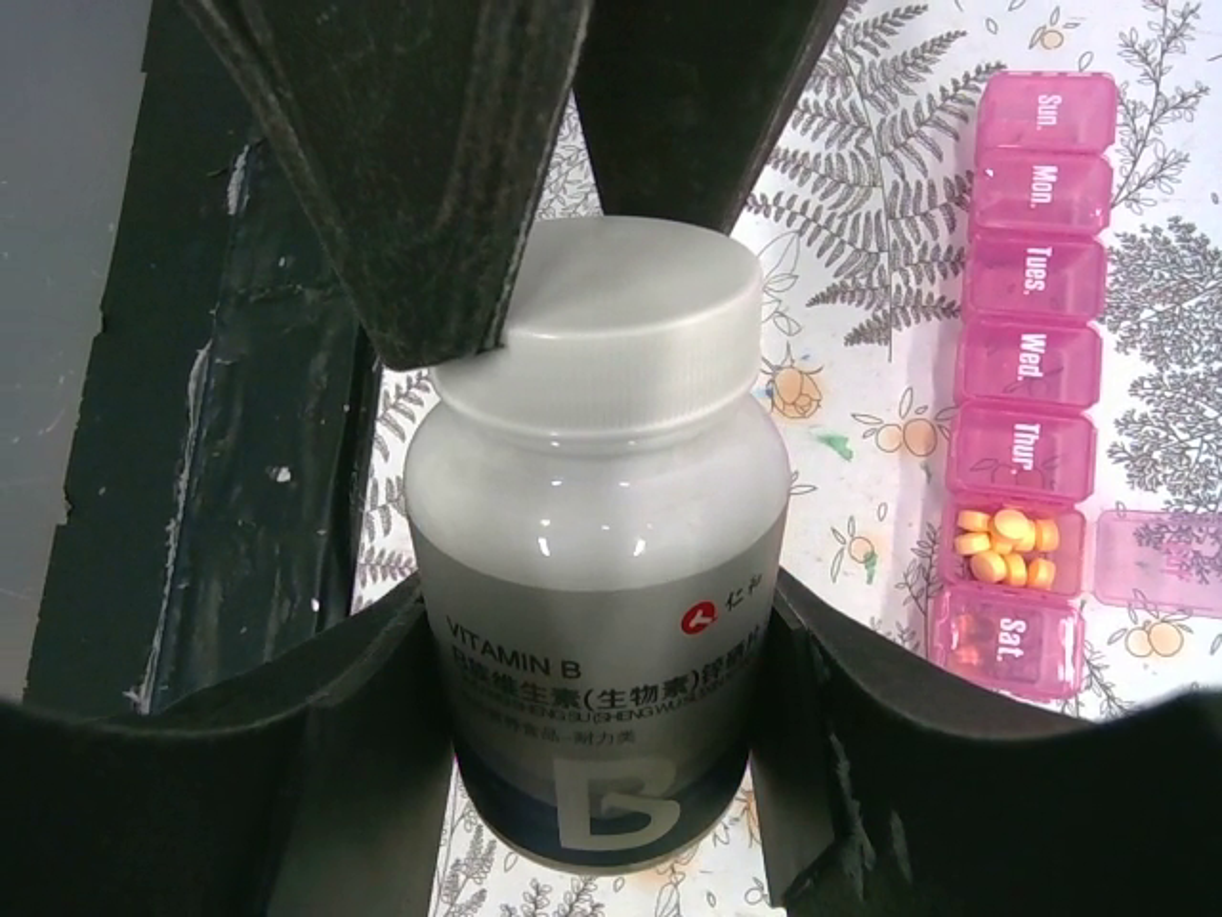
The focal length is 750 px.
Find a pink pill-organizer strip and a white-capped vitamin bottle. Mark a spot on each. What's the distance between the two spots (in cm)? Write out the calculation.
Pink pill-organizer strip: pixel (1028, 362), depth ≈ 22.7 cm
White-capped vitamin bottle: pixel (600, 467), depth ≈ 7.9 cm
Offset across the image ≈ 13.2 cm
Depth offset = 22.7 − 7.9 = 14.8 cm
Total distance = √(offset across the image² + depth offset²) = √(13.2² + 14.8²) = 19.8 cm
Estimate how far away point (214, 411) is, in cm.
29.7
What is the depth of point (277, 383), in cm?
29.6
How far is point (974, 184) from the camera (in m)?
0.247
